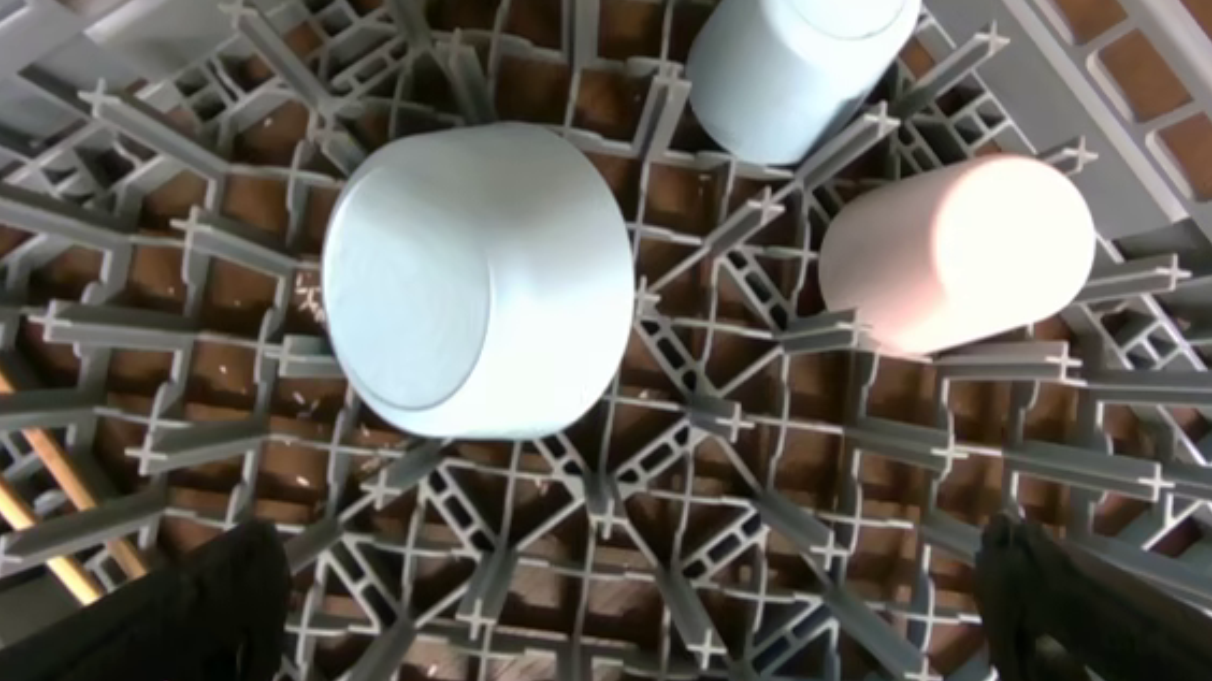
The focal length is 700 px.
1. How wide does the upturned light-blue bowl located at (478, 280) measure?
Probably around 0.110 metres.
2. Can you tell me which is farther away, the grey rack located at (132, 222) or the upturned light-blue bowl located at (478, 280)?
The grey rack.
